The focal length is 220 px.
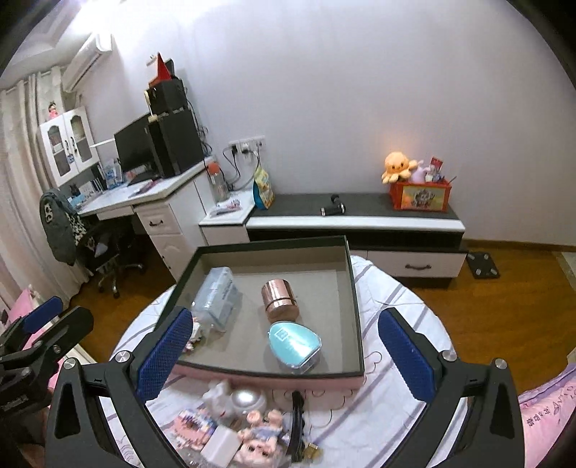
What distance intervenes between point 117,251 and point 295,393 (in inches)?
73.00

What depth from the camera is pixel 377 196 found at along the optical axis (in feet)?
3.95

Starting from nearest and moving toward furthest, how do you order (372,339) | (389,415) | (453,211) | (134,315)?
(389,415) → (372,339) → (453,211) → (134,315)

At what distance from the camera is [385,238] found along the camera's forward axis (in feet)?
3.36

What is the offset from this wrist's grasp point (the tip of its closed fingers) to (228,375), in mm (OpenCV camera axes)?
(-64, 110, 88)

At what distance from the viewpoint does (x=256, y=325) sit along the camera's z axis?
316 millimetres

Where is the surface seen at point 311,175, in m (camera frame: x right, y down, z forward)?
(0.171, -0.433, 1.294)

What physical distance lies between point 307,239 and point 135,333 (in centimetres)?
36.6

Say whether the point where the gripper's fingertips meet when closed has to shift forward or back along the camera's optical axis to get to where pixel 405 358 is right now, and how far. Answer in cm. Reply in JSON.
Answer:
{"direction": "back", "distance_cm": 5.5}

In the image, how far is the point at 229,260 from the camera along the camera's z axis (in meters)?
0.42

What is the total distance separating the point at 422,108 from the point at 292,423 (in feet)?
4.53

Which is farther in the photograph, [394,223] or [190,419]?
[394,223]

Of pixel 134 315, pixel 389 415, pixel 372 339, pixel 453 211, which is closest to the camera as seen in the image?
pixel 389 415

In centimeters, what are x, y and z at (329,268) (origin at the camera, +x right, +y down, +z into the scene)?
(8.1, 3.8, 38.4)

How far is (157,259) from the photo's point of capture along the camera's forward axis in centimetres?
180.3

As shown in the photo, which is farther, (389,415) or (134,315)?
(134,315)

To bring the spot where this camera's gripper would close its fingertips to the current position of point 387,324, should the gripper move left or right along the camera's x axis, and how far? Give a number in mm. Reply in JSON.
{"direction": "right", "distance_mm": 49}

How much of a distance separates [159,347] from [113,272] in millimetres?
2081

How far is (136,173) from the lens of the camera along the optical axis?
59.41 inches

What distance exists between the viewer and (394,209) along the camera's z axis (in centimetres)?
106.9

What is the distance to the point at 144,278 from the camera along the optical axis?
1.61 metres

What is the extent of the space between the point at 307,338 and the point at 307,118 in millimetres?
1177

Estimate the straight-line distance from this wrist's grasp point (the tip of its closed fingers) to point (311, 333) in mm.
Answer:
145

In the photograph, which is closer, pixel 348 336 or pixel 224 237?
pixel 348 336

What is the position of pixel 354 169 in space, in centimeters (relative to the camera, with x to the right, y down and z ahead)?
(41.3, -45.5, 119.9)

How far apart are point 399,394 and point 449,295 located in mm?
1167

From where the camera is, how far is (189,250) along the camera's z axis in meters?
1.18
